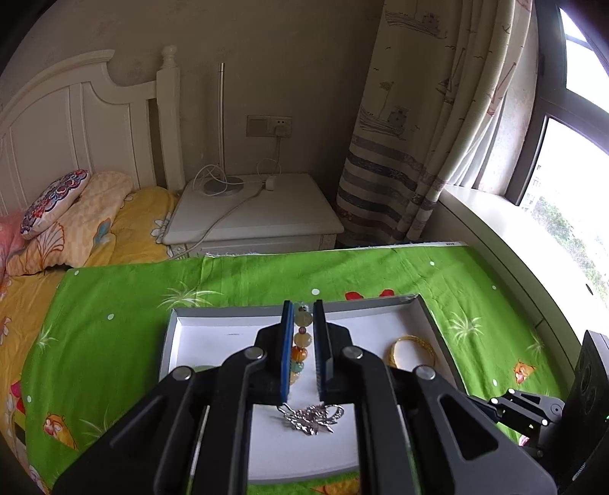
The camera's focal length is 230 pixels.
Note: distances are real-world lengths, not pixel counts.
So how far is point <270, 90> from point <329, 119>? Round it. 26 cm
From the camera's viewpoint, is point <115, 273> closer in than point <405, 264>? Yes
camera to point <270, 90> distance pls
Round it. 72 cm
Need depth of point <329, 119> from the camera. Round it. 84 cm
Tell me how far it is between point <405, 264> and point <194, 338>. Round it. 32 cm
Of the two, point <496, 310> and point <194, 338>, which is closest to the camera? Point <194, 338>
What is the distance between the camera and point <297, 415>? Round it. 17 cm
